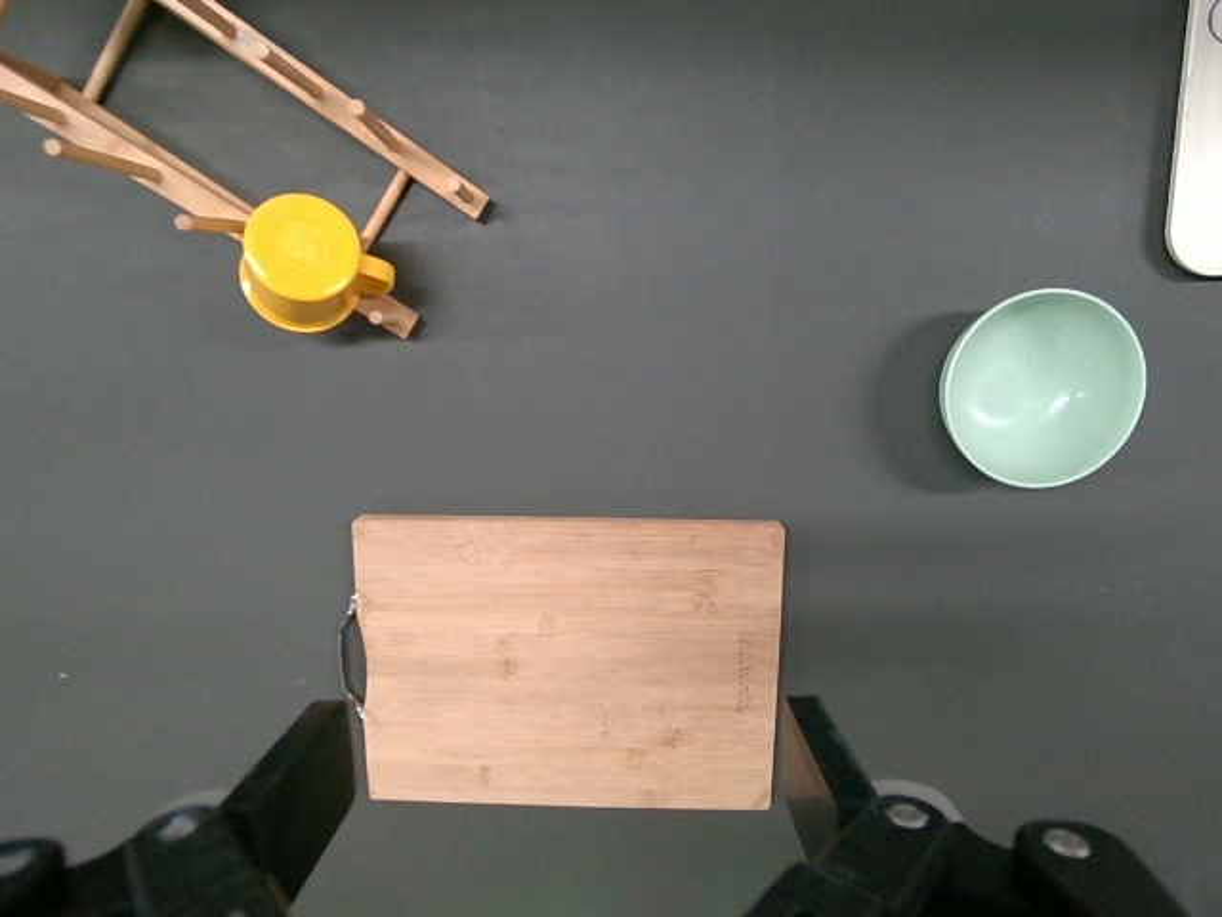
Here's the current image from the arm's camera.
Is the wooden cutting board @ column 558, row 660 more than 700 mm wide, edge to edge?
Nope.
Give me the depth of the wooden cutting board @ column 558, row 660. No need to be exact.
581 mm.
